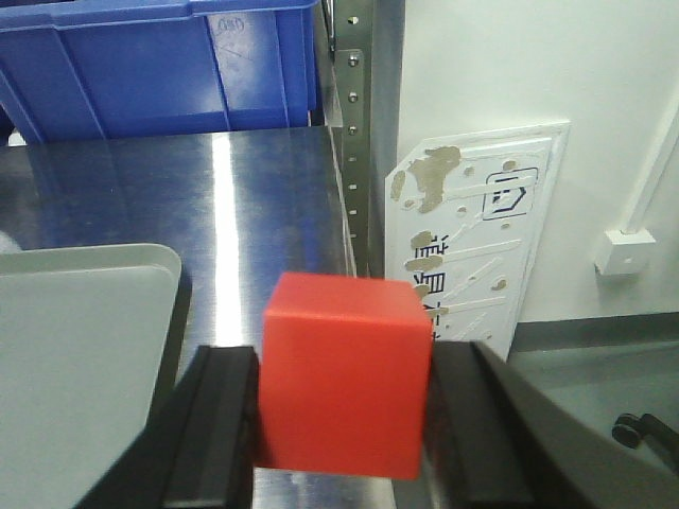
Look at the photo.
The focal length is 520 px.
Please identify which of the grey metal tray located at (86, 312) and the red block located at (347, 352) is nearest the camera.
The red block

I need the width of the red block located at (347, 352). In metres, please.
0.032 metres

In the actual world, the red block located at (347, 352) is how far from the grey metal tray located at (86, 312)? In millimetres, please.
323 millimetres

